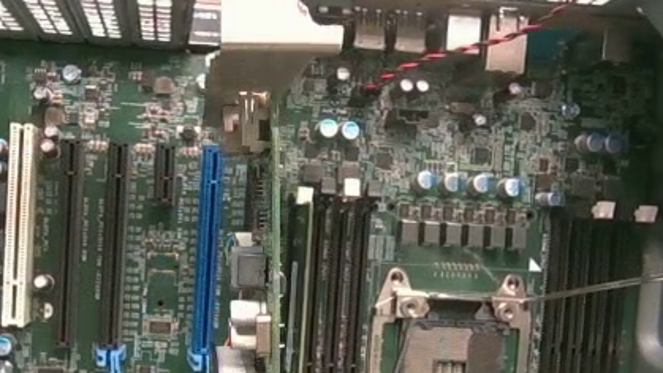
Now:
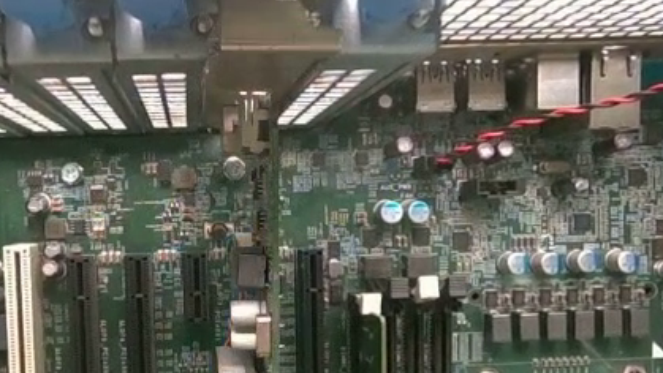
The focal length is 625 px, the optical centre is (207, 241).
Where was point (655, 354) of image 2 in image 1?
[531, 268]
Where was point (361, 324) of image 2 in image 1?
[296, 214]
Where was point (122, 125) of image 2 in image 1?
[117, 31]
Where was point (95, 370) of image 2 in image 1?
[76, 237]
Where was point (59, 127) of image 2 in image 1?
[66, 27]
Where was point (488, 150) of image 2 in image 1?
[408, 84]
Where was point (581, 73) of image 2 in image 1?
[482, 27]
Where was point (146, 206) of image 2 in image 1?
[130, 106]
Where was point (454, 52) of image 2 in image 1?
[386, 0]
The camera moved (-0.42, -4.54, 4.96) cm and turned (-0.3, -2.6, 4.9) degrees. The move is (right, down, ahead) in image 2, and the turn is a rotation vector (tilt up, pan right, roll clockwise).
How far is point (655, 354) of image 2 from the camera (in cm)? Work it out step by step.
Match in image 1: (531, 268)
Lens distortion: too large to triangulate
Estimated depth ≈ 23.3 cm
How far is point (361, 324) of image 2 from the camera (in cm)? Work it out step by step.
Match in image 1: (296, 214)
Lens distortion: small
Corrected for the turn = (296, 214) rotated by (0.3, 2.6, -4.9) degrees = (322, 202)
Parallax in y = 202 − 324 = -122 px
Pixels from centre = 202 − 241 = -39 px
Depth = (focal length × move down − pixels from centre × move ahead) ÷ parallax = (625 × (-4.54) − (-39) × 4.96) ÷ (-122) = (-2837.5 − (-193.44)) ÷ (-122) = -2644.06 ÷ (-122) = 21.7 cm
